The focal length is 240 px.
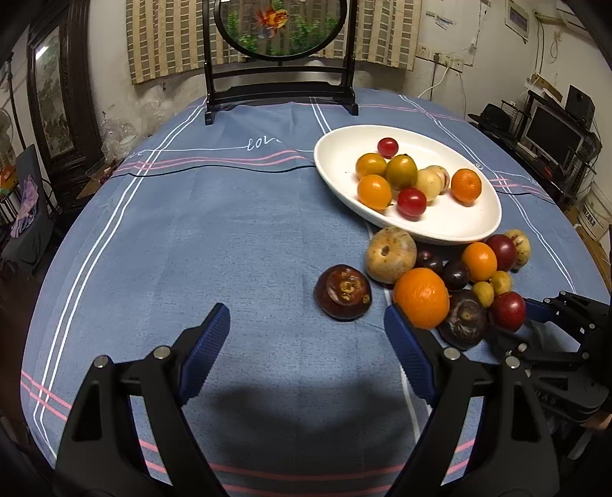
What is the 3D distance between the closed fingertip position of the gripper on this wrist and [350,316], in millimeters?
45

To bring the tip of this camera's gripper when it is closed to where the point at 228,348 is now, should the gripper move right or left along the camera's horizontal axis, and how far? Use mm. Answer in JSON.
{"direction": "left", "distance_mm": 54}

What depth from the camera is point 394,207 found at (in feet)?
0.813

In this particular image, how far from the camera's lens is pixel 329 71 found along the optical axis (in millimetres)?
465

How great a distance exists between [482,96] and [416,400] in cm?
171.8

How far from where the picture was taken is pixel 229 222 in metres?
0.230

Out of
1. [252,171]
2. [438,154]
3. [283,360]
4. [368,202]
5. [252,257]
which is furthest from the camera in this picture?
[438,154]

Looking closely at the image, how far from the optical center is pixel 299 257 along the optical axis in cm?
20.3

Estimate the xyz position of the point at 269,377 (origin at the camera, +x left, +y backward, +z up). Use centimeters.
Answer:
(2.4, -13.4, -8.8)

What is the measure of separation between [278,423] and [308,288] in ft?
0.343

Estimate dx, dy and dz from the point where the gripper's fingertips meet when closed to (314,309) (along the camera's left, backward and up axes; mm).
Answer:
(-7, -40, -15)

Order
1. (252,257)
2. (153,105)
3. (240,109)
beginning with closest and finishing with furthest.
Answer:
(252,257)
(240,109)
(153,105)

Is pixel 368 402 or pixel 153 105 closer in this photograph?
pixel 368 402

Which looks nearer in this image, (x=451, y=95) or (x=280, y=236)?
(x=280, y=236)

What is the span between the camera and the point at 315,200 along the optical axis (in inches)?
9.97

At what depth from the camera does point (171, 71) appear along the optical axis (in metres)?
0.783

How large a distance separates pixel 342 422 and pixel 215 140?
423mm

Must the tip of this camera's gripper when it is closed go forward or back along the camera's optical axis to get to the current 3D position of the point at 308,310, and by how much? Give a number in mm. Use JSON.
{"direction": "forward", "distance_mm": 39}

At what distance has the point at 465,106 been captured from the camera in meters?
1.044

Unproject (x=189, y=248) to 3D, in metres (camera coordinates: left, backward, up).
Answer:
(0.112, -0.206, -0.006)

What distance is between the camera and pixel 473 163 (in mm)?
355

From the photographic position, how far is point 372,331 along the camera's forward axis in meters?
0.160

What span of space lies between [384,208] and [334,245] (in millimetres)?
65

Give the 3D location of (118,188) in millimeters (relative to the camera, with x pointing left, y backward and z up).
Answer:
(275, -256, 80)

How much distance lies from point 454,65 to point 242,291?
1.567 metres

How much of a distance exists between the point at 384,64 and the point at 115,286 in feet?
3.976

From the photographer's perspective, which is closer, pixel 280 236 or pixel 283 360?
pixel 283 360
